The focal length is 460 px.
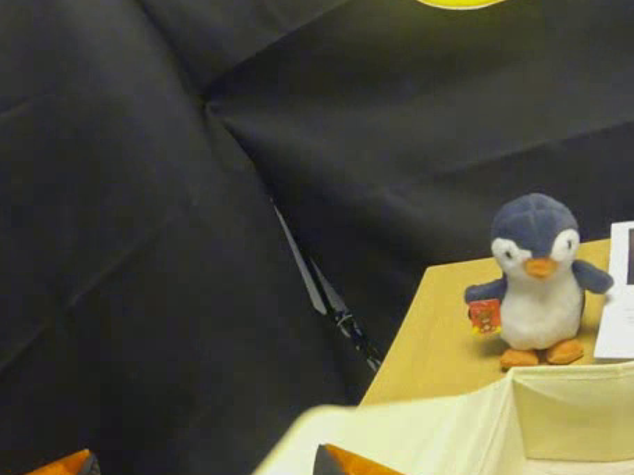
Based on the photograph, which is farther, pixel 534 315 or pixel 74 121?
pixel 74 121

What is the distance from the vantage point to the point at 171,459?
2.512ft

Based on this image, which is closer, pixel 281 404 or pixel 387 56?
pixel 387 56

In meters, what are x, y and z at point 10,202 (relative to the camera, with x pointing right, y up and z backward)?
(-0.485, 0.078, -0.615)

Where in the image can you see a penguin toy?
(537, 282)

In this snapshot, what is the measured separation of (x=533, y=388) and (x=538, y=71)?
0.61m

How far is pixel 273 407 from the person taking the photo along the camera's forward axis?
0.97 metres

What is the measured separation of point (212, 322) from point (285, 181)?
1.397ft

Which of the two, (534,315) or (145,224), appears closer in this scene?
(534,315)

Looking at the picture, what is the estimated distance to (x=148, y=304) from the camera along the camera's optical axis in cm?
79.9

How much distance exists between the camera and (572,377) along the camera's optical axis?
31.1 cm

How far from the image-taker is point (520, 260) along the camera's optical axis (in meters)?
0.48

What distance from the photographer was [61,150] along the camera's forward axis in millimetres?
700

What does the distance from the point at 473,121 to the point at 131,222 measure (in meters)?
0.67

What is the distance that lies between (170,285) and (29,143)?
40.7 cm

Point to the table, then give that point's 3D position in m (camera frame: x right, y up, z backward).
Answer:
[426,352], at (0.186, -0.207, -0.715)

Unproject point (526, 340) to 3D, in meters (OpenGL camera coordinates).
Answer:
(0.276, -0.140, -0.532)

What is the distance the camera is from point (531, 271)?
0.47m

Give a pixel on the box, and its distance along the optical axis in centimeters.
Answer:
(551, 428), 34.5 centimeters

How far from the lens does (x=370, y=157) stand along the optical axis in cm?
94.8
